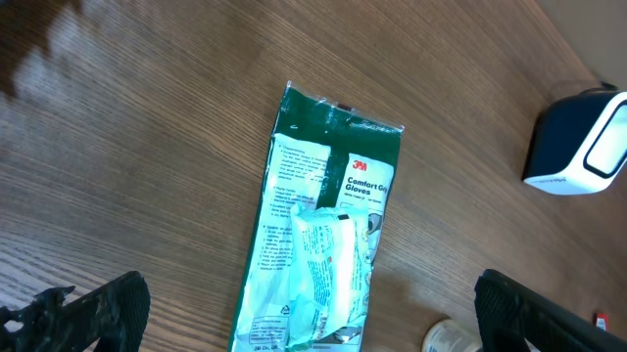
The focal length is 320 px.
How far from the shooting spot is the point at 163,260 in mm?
249

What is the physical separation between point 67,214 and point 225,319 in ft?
0.477

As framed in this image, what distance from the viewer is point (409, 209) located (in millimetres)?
343

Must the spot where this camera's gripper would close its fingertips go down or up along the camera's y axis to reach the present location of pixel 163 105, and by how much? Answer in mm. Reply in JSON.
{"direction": "up", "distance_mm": 89}

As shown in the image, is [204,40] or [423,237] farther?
[423,237]

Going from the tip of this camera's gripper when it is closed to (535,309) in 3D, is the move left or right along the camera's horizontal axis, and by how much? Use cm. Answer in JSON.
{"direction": "right", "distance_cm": 5.1}

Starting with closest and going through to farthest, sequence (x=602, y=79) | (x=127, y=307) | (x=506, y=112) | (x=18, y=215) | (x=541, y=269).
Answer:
1. (x=127, y=307)
2. (x=18, y=215)
3. (x=506, y=112)
4. (x=541, y=269)
5. (x=602, y=79)

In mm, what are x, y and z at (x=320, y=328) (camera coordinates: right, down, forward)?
(6, 126, 263)

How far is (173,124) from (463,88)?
0.315m

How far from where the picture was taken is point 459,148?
1.211 feet

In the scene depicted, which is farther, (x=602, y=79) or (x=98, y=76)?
(x=602, y=79)

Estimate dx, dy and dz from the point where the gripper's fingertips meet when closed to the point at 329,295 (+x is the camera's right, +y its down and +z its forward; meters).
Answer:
(0.014, 0.064, 0.166)

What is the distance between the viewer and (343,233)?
0.852ft

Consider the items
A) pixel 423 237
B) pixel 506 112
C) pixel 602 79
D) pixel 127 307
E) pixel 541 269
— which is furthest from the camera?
pixel 602 79

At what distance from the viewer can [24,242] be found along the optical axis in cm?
21.4

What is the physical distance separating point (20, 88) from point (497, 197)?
47.3 cm

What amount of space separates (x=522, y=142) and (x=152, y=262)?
0.447 meters

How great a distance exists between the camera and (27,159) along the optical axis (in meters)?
0.213

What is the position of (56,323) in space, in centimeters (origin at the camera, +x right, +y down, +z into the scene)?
(-5.2, 3.0, 6.4)

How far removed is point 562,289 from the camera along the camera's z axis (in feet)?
1.513

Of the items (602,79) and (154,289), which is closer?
(154,289)

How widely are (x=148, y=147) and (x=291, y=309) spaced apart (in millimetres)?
179

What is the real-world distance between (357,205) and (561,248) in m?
0.365

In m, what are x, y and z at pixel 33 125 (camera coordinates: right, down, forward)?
(-0.190, -0.035, 0.214)

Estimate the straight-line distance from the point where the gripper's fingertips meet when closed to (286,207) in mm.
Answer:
178

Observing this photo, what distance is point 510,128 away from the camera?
404 mm

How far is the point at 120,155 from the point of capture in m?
0.234
